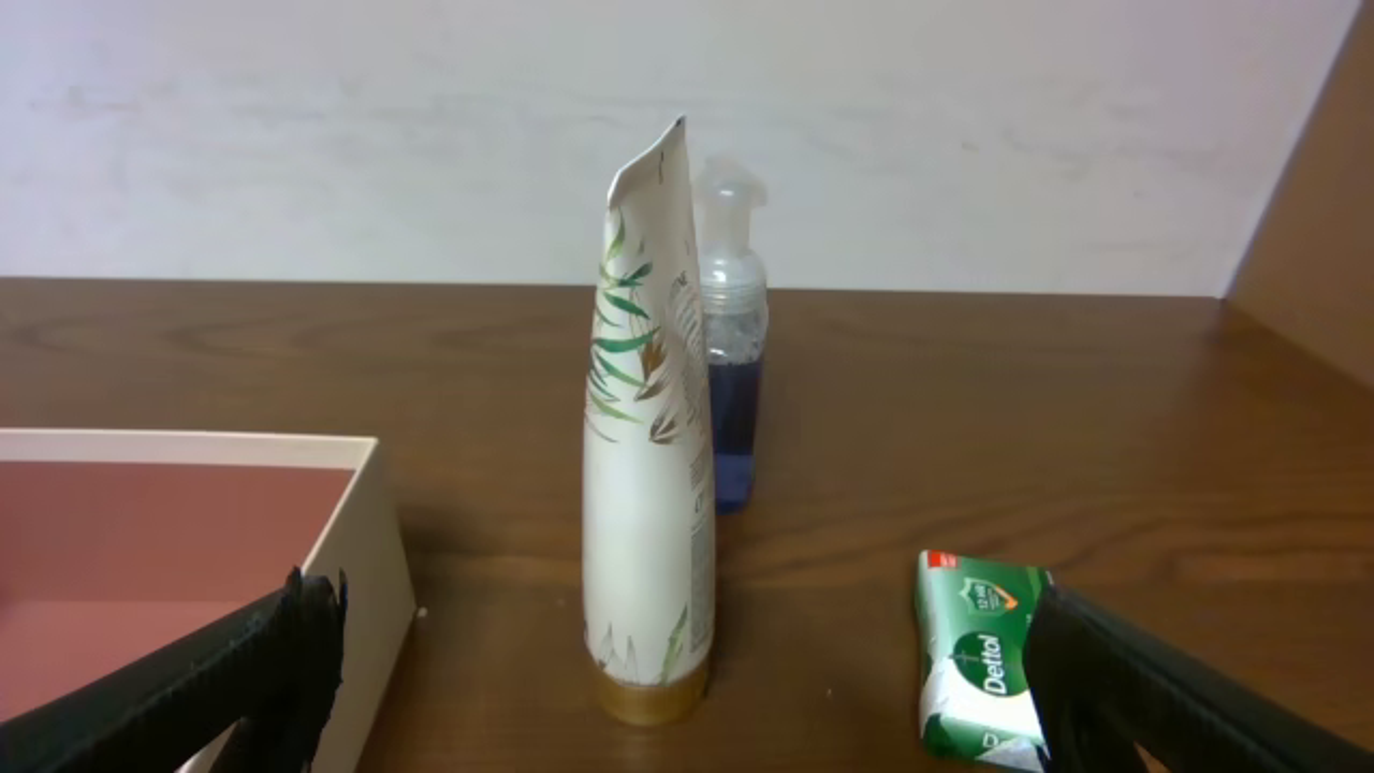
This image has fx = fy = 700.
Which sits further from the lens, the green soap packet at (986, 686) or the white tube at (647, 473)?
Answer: The green soap packet.
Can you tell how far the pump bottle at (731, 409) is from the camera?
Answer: Around 33.5 cm.
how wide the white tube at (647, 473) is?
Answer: Around 3.8 cm.
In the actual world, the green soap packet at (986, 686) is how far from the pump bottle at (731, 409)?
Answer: Around 15.5 cm.
